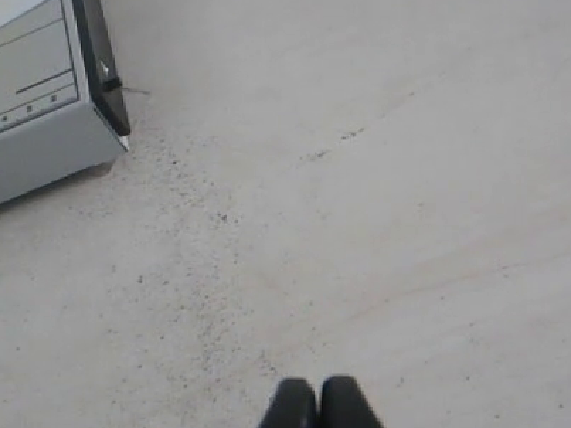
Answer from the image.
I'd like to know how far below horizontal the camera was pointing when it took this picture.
~53°
